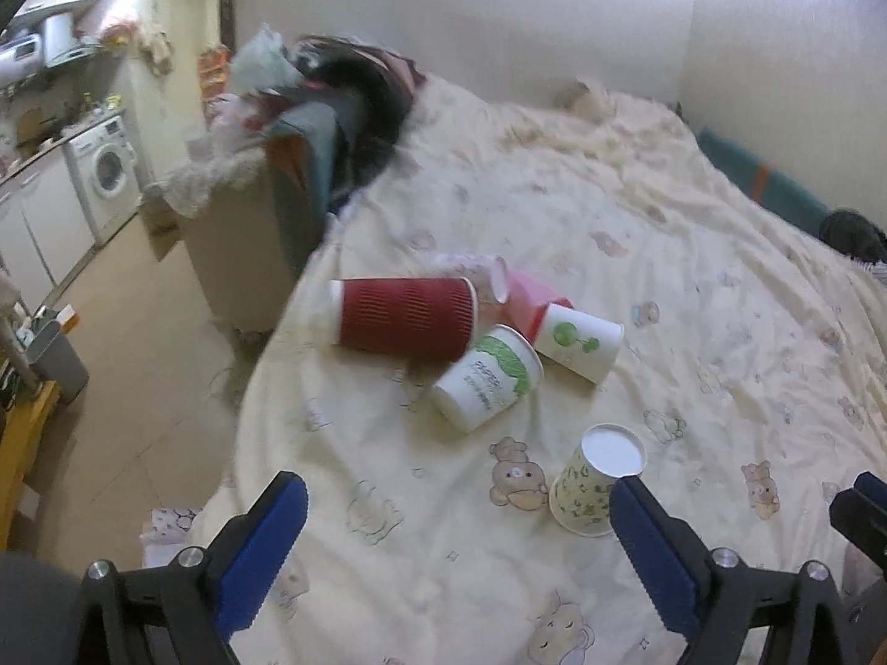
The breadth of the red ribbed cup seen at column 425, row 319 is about 71 mm.
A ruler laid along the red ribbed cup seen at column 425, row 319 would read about 118 mm.
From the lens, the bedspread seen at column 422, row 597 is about 219 mm away.
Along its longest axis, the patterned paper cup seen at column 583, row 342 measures 82 mm.
